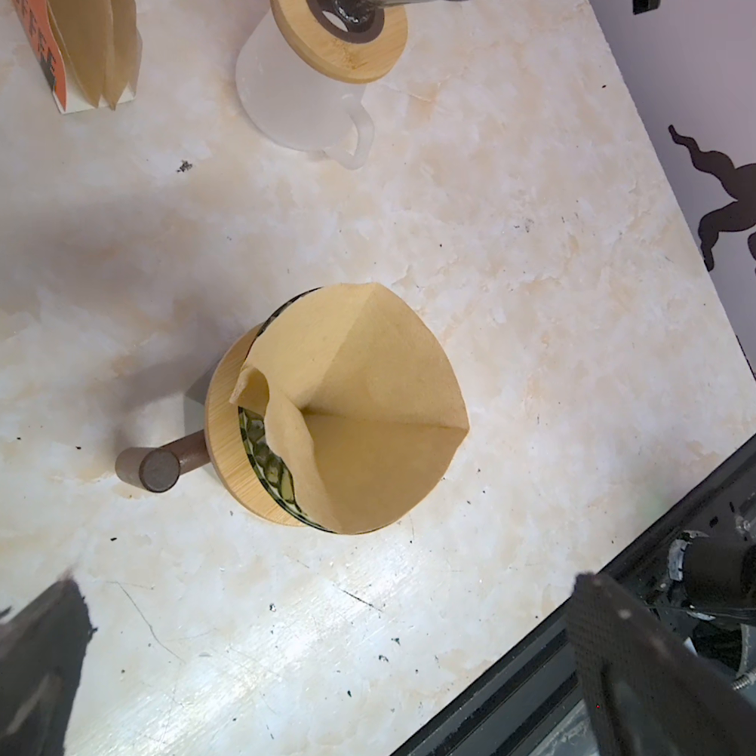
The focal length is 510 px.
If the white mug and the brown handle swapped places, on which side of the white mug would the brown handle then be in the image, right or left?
Right.
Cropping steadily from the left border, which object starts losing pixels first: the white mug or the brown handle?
The brown handle.
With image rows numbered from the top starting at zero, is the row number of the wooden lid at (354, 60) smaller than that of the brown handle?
Yes.
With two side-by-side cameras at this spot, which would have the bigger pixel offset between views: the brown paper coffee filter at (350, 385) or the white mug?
The brown paper coffee filter.
